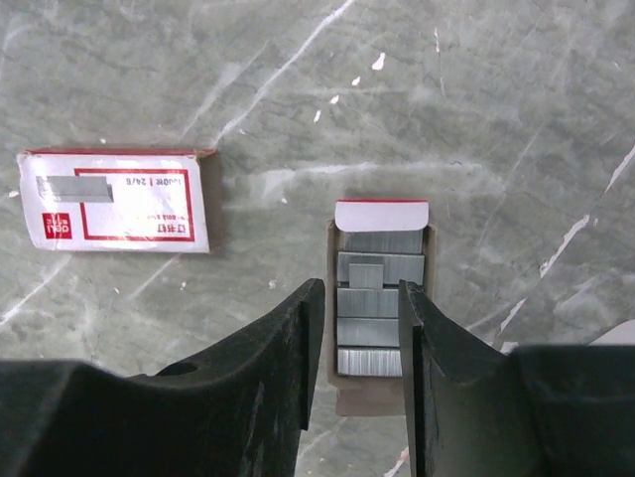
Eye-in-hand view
1. Along the approach direction, how far is the small red-and-white cardboard box at pixel (110, 199) past the fingertips (cm)? Roughly is fine.
3cm
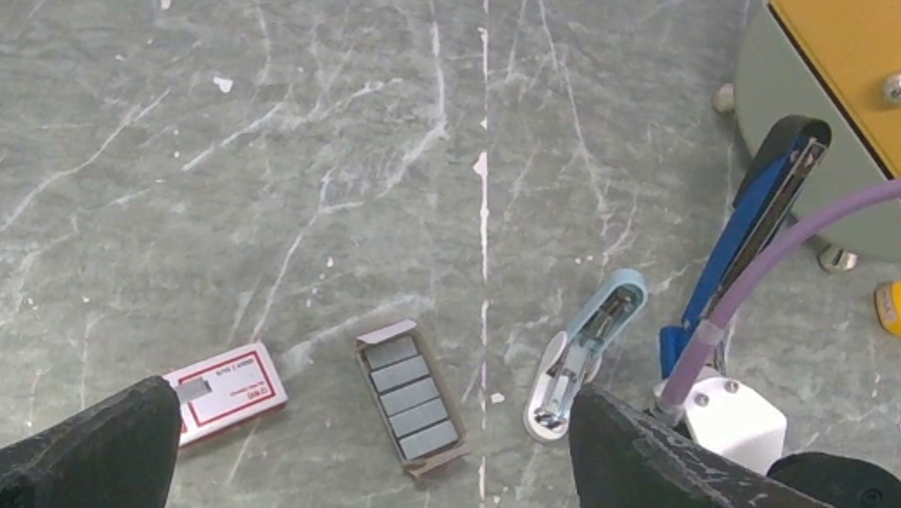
2. Along the approach direction, how far is the red-and-white box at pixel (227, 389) past the fingertips?
A) 13cm
B) 9cm
A
